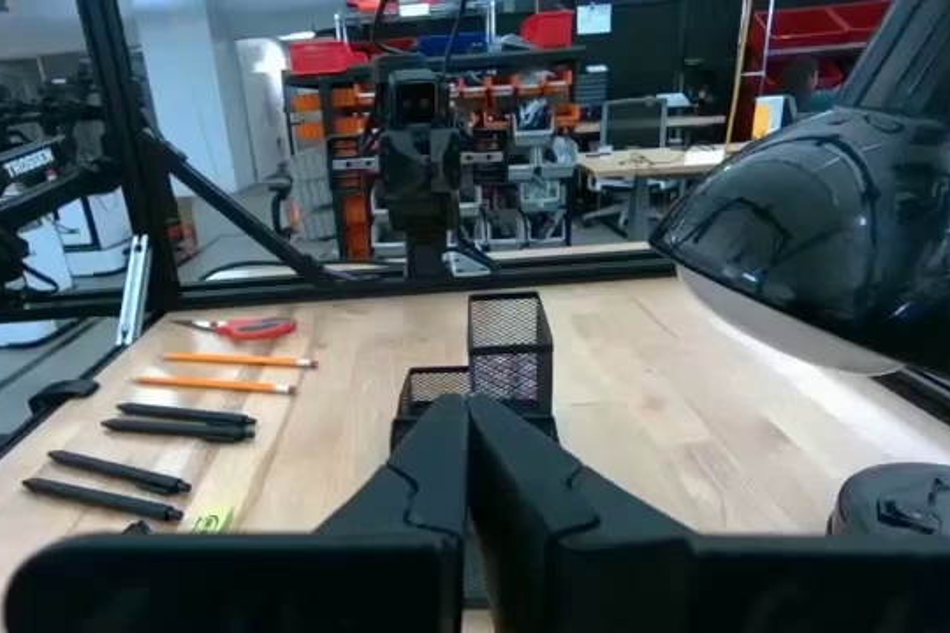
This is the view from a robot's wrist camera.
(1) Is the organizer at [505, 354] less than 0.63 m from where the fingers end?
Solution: Yes.
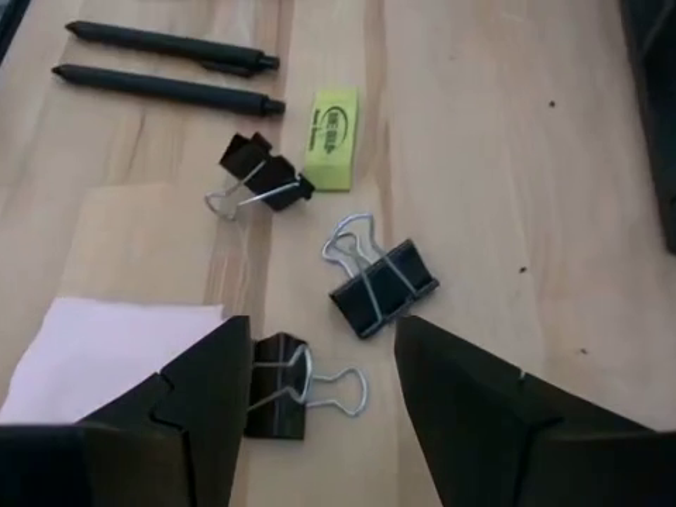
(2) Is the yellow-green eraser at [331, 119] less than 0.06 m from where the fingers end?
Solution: No.
